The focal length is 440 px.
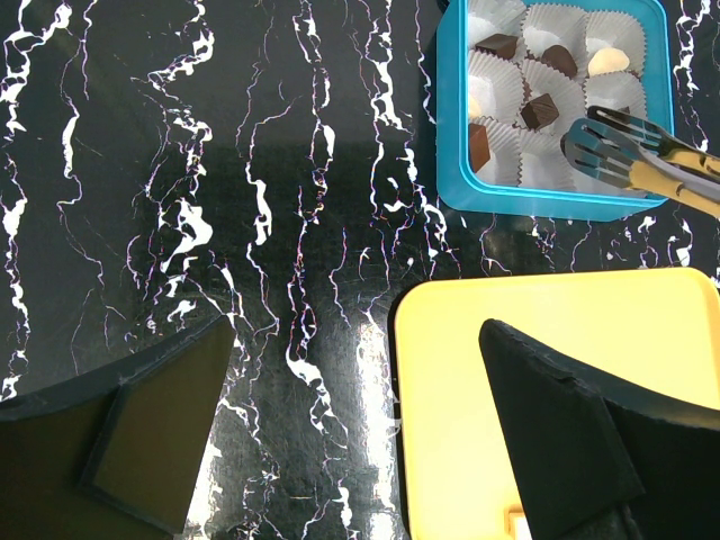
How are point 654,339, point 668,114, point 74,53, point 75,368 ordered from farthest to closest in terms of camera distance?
point 654,339
point 668,114
point 74,53
point 75,368

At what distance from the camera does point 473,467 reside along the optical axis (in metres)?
0.349

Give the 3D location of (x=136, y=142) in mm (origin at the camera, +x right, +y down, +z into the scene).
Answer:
(-174, -102, 336)

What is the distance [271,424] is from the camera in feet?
1.079

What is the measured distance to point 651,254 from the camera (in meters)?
0.405

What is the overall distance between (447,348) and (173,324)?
0.213 m

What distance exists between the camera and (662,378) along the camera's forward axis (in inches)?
15.29

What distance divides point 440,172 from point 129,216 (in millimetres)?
246

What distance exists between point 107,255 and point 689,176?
0.395 metres

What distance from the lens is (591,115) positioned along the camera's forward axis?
311mm

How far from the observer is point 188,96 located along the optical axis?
34.7 cm

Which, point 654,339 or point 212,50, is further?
point 654,339

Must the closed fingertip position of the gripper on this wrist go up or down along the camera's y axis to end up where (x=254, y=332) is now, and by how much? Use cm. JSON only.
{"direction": "down", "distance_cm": 2.5}

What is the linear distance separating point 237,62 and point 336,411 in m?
0.292

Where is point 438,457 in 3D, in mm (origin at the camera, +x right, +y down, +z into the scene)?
(60, 144, 344)

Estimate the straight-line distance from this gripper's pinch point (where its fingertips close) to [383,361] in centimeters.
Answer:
20.7

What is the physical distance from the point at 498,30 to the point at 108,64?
0.331 m

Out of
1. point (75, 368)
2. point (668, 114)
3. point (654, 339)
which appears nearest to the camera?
point (75, 368)

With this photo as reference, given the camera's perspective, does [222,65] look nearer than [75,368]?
No

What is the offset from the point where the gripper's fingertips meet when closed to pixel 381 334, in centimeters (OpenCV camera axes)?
(1.8, 2.9, 20.2)

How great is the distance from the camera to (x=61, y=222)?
0.320 metres

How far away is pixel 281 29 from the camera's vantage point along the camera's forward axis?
0.368m

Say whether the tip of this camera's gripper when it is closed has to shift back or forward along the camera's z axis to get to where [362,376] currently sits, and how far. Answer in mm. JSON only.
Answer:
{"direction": "forward", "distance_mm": 196}

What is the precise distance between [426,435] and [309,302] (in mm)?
140

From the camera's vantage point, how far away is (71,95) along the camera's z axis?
1.086ft

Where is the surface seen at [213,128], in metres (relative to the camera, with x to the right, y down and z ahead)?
(-0.118, -0.116, 0.347)
